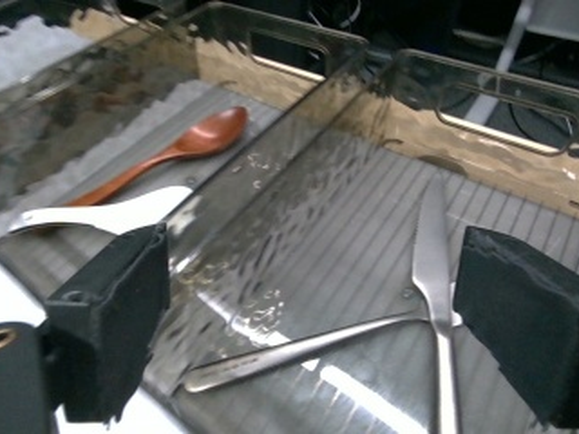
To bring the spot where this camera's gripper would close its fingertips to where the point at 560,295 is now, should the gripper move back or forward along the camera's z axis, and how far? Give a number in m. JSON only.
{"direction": "back", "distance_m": 0.044}

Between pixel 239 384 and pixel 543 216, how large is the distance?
223 millimetres

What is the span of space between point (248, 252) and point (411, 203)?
0.13 meters

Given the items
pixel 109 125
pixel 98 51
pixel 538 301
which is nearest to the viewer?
pixel 538 301

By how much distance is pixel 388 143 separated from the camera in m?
0.32

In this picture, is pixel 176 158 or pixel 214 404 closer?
pixel 214 404

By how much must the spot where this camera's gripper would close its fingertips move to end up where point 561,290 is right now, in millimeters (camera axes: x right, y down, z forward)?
(43, 6, -43)

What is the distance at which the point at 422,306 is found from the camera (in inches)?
8.92

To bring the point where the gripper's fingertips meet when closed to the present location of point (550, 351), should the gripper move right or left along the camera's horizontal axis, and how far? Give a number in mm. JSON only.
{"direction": "right", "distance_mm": 42}

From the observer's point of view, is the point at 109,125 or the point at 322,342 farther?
the point at 109,125

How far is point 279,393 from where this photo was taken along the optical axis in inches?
7.81

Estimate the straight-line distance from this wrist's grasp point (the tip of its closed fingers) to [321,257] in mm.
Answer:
140

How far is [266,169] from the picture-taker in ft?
0.75

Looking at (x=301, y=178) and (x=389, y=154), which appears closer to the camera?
(x=301, y=178)

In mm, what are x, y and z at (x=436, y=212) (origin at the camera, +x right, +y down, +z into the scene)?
(100, -3, 271)

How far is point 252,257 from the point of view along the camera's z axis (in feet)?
0.70

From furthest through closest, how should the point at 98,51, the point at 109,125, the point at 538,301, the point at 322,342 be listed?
the point at 109,125 > the point at 98,51 > the point at 322,342 > the point at 538,301

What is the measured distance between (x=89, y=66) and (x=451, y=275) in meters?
0.30

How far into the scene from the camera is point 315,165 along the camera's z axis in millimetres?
230

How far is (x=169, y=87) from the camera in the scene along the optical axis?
1.155 feet

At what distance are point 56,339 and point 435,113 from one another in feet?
0.93

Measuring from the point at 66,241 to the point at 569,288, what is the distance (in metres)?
0.28

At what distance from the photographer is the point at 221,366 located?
0.670 ft

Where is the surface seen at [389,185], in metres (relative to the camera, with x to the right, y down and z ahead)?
(0.073, -0.023, 0.291)

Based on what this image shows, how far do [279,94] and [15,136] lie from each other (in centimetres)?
21.2

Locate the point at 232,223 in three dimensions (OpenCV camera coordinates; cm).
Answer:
(-2.6, 0.3, 18.1)

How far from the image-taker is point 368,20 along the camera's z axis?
158.7 cm
